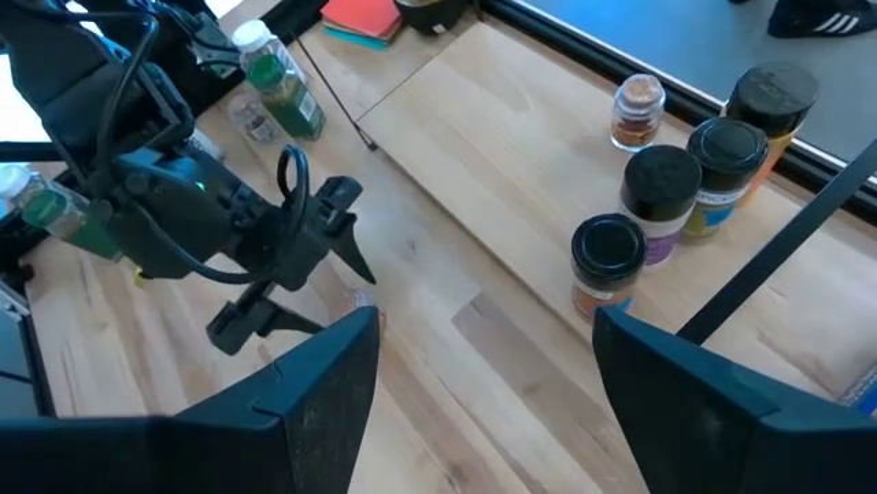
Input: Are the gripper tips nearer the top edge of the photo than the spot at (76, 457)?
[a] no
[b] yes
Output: [b] yes
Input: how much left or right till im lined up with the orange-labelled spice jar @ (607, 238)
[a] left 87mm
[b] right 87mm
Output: [b] right 87mm
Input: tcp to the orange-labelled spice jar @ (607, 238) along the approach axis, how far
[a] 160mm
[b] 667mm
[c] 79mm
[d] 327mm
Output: [a] 160mm
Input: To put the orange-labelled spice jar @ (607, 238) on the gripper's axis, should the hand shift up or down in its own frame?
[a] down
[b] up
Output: [a] down
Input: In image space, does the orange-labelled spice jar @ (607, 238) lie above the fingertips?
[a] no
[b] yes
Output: [b] yes
